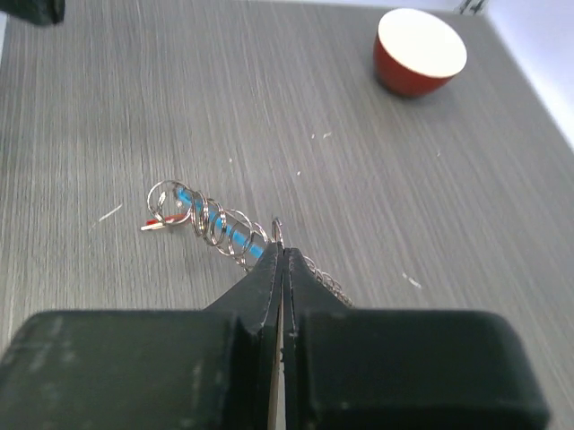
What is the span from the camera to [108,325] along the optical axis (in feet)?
0.110

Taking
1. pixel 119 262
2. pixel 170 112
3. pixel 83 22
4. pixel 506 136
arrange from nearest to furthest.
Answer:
1. pixel 119 262
2. pixel 170 112
3. pixel 83 22
4. pixel 506 136

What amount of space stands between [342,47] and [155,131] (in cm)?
28.4

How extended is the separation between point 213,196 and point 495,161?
0.358 m

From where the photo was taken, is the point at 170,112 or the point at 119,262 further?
the point at 170,112

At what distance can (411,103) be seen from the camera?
0.461 meters

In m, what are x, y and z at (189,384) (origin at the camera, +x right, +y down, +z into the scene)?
(-0.009, 0.015, 0.030)

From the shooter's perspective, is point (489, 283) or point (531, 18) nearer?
point (489, 283)

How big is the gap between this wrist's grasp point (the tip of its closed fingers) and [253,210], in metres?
0.198

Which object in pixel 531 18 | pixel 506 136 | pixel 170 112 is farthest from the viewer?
pixel 531 18

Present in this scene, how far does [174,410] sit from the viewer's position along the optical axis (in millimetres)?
29

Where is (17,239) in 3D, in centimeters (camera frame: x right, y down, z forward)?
(-22.4, 2.1, 28.7)

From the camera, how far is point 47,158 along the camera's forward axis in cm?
32.3

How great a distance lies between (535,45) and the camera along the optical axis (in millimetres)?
558

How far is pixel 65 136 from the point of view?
0.337 m

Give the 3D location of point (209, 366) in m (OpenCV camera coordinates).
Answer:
(-0.007, 0.014, 0.032)

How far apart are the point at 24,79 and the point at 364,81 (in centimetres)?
38.7

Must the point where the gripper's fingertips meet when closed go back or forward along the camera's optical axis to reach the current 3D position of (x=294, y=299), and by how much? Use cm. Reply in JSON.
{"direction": "back", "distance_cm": 6.1}

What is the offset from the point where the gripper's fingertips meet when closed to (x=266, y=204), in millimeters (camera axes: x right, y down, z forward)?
(-19, -28, 201)

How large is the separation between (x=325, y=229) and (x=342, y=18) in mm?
345

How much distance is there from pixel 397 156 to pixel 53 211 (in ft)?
1.178

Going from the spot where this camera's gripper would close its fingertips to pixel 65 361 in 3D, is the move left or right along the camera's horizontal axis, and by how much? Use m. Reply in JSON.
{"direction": "left", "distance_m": 0.017}

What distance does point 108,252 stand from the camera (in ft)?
0.978

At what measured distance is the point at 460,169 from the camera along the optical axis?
0.428m

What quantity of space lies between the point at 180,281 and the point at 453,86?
0.451 m

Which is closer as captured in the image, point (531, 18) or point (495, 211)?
point (495, 211)

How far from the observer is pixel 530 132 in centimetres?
48.9
